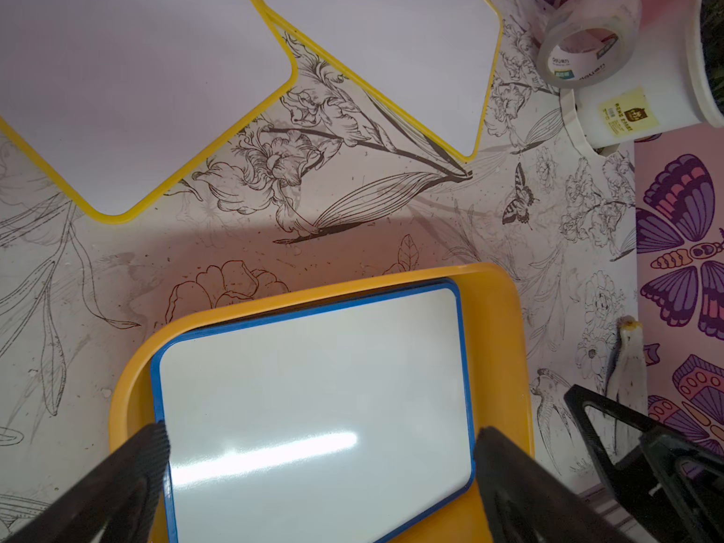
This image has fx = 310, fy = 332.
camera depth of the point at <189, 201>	23.2 cm
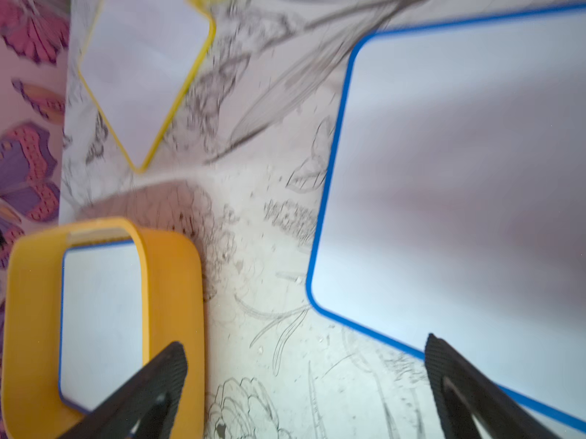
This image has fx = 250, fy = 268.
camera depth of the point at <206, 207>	28.2 cm
